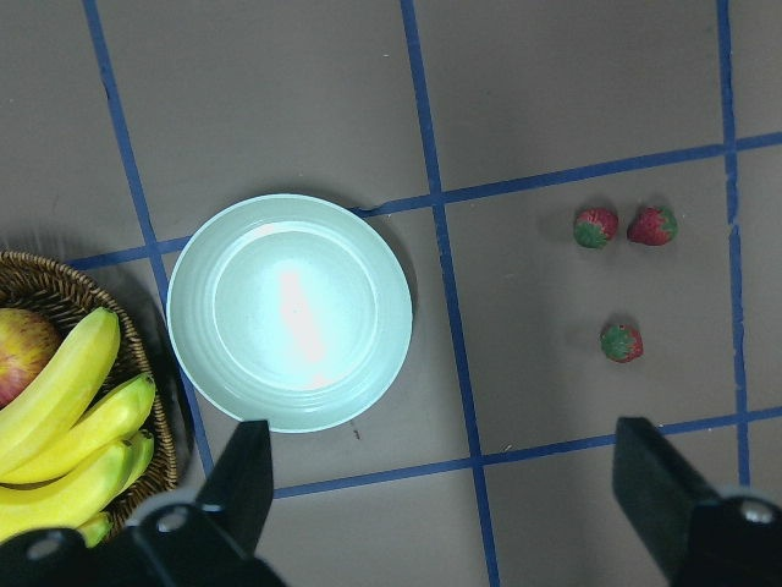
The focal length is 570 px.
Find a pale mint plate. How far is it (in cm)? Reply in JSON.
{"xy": [288, 311], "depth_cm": 47.4}
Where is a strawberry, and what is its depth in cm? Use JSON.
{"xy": [655, 226], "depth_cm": 44.1}
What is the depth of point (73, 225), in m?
0.464
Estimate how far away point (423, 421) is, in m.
0.503
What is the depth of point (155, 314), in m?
0.481
